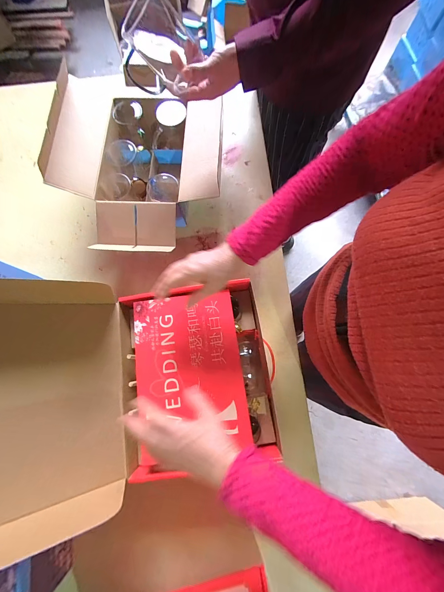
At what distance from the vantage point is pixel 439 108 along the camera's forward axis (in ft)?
0.74

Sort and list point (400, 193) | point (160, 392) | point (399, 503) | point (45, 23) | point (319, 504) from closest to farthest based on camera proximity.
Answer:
point (400, 193), point (319, 504), point (160, 392), point (399, 503), point (45, 23)

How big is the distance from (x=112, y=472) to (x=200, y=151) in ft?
2.38

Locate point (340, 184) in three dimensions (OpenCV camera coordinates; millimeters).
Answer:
(159, -149, 338)

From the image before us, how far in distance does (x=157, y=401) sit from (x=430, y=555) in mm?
395

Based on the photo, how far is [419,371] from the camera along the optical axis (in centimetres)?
20.2

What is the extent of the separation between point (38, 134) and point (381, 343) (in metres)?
0.99

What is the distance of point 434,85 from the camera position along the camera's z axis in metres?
0.23

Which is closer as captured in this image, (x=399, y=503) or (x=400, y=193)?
(x=400, y=193)

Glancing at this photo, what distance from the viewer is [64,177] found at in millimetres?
544

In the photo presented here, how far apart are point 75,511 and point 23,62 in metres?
2.37

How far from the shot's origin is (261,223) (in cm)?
37.3

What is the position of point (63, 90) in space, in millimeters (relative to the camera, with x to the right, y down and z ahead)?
(-354, -458, 563)

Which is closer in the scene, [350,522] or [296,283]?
[350,522]

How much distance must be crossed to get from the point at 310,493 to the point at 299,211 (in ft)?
1.17

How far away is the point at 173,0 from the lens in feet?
4.35

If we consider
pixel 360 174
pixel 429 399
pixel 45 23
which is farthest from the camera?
pixel 45 23

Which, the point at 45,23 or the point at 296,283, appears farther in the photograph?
the point at 45,23

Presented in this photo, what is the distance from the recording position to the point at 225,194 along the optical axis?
0.70 metres

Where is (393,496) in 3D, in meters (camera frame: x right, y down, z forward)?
(0.726, 0.851, 1.071)

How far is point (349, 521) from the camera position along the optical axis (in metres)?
0.26

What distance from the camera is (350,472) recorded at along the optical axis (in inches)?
43.70

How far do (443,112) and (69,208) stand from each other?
2.544ft
